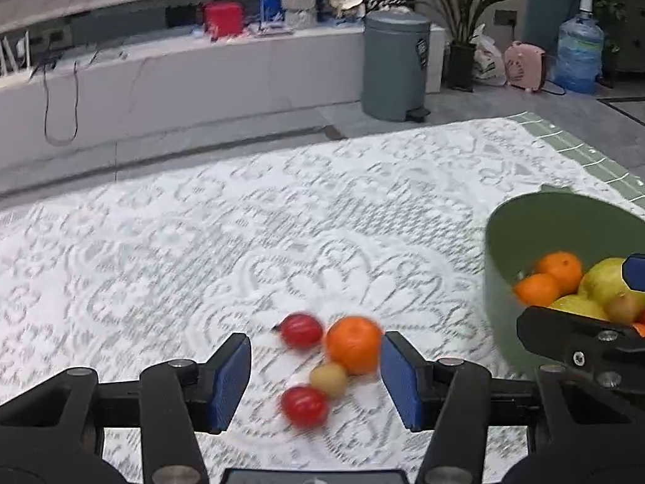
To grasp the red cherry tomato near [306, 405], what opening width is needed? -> The red cherry tomato near [306, 405]: about 1.2 inches.
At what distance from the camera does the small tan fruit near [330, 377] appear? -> Its depth is about 11.8 inches.
